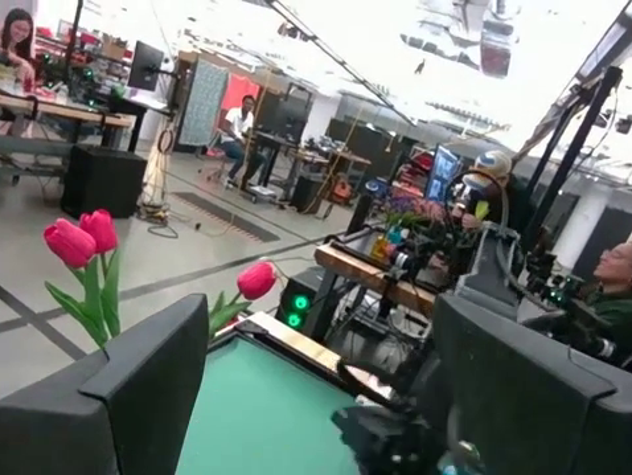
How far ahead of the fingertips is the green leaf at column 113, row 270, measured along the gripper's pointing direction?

Roughly 33.2 cm.

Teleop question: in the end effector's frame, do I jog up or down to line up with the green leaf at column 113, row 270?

Down.

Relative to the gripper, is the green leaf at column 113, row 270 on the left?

yes

